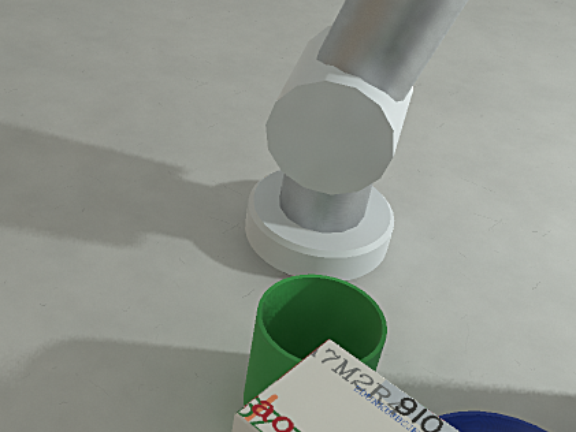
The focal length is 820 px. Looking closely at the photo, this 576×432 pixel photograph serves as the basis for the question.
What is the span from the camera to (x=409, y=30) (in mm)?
572

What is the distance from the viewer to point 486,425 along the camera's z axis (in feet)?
1.874

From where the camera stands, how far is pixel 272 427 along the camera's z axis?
12.64 inches

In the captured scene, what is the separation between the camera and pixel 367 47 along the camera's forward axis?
585 mm

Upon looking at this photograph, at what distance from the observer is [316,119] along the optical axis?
609 mm

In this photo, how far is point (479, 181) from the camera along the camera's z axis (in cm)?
84.4

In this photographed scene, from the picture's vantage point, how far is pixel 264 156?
0.828 metres

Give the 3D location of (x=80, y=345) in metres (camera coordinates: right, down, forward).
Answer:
(-0.156, 0.097, 0.602)

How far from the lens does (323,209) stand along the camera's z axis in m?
0.676

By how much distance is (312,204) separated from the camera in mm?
675
